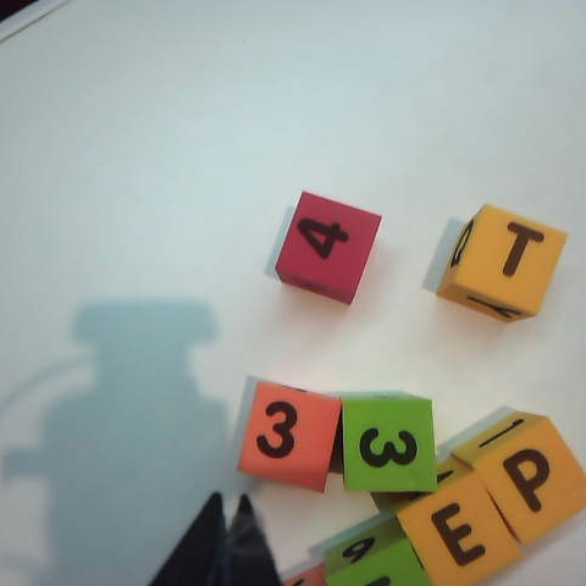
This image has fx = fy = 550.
**What is the depth value of the red-orange block at (292, 424)? Use metres. Tell me briefly.**
Close to 0.317m.

**Tell me if the red-orange block at (292, 424) would slide into a 0.08m opening without touching the sides. Return a boolean.**
true

**Would you say the green block at (387, 430) is wider than 0.02m? Return a boolean.**
true

**distance from camera to the green block at (387, 430)? Use metres. Tell me briefly.**
The depth is 0.313m.

**need distance the green block at (387, 430) to the red-orange block at (292, 424)
Use metres. Tell me briefly.**
Estimated: 0.054m.

